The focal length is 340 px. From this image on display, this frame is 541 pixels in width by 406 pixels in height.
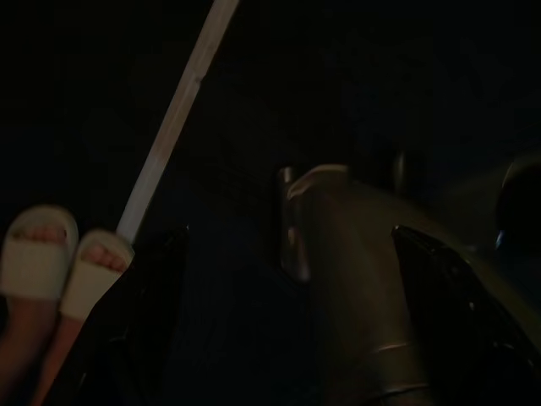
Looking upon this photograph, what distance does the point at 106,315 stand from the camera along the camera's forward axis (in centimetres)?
7.0

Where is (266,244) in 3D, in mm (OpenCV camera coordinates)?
(-4, 74, 642)

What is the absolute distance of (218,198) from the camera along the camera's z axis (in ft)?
2.04

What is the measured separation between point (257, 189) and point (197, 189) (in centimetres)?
10.9

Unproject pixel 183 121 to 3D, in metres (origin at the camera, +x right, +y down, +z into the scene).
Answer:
(-0.152, -0.148, 0.601)

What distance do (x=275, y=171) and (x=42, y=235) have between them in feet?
1.33

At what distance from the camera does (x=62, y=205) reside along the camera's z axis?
0.57 meters

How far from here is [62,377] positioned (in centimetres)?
6.1

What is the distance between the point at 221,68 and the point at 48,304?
0.49 meters

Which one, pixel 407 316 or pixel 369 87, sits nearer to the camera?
pixel 407 316

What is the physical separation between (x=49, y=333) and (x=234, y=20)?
61.7 cm

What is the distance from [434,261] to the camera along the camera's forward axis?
84 millimetres

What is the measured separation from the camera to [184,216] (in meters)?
0.62

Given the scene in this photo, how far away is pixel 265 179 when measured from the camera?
0.63 m

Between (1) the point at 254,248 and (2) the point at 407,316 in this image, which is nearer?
(2) the point at 407,316

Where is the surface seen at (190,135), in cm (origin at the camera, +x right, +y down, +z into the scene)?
(-13.9, -12.2, 60.3)

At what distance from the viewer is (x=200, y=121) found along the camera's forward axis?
601mm

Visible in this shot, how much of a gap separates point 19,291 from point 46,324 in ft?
0.23

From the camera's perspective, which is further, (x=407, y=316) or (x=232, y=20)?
(x=232, y=20)

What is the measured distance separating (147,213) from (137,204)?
0.03 meters

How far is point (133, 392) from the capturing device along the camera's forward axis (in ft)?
0.23
